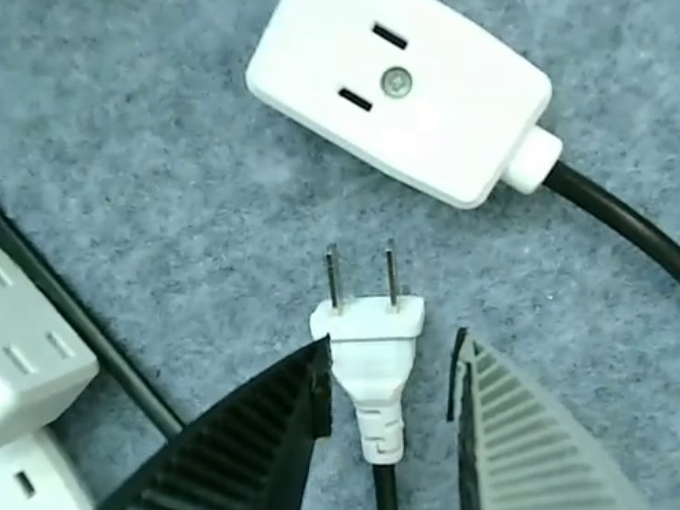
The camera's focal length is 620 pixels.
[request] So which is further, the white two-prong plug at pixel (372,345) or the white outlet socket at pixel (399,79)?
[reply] The white two-prong plug is the more distant one.
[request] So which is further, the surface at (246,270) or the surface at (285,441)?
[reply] The surface at (246,270) is the more distant one.
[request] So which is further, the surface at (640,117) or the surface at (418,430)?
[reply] The surface at (418,430) is the more distant one.
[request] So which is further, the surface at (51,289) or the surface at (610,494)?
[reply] The surface at (51,289) is the more distant one.
